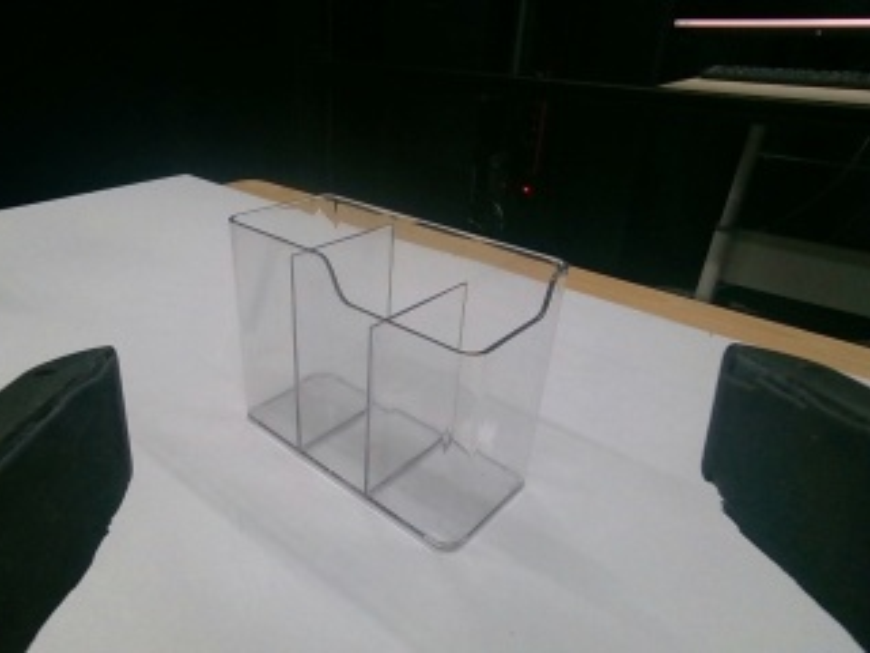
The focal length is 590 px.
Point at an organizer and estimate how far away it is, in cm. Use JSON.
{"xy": [376, 319], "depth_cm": 20.0}
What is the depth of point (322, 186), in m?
1.633
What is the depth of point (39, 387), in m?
0.074
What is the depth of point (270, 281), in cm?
24.1
